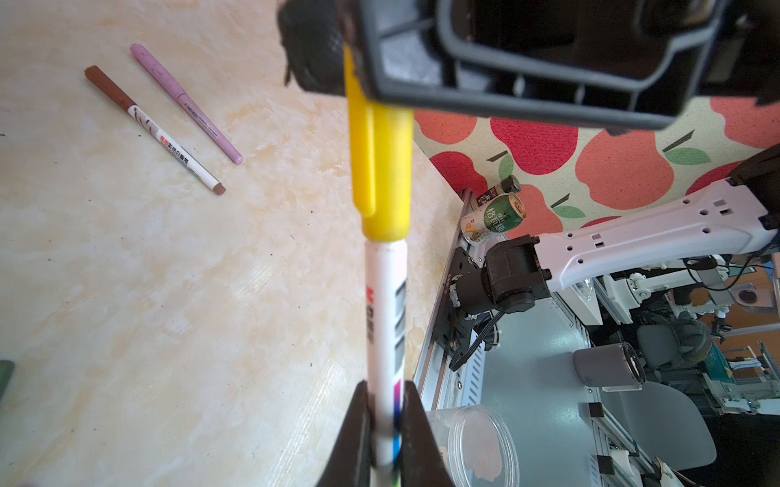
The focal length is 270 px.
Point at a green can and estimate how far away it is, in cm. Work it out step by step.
Pixel: (497, 217)
Edge pixels: (485, 204), (500, 233)
Size in the image = sqrt((500 - 485)^2 + (233 - 204)^2) = 33 px
True size: about 6.0 cm
Depth = focal length * true size / size in the image = 270 * 6.0 / 33 = 49.1 cm
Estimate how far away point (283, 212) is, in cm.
31.8
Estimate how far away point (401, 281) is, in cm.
6.4
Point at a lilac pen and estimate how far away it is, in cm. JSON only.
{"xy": [150, 63], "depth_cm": 27.3}
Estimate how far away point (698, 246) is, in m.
0.285
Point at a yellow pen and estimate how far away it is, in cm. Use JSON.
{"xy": [378, 171], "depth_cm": 5.1}
